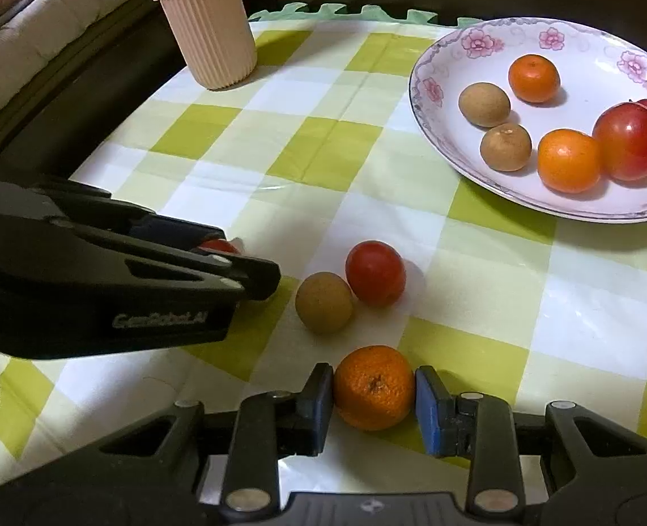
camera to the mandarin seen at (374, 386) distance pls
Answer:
Estimated at 0.134 m.
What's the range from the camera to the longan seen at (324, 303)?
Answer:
I'd say 0.177 m.
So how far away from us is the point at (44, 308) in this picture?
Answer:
The point at (44, 308) sits about 0.077 m away.
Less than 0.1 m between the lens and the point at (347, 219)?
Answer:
Nope.
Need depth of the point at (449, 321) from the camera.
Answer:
Estimated at 0.179 m.
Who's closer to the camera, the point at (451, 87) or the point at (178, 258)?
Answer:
Pretty sure it's the point at (178, 258).
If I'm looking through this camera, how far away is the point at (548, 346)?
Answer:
About 0.160 m.
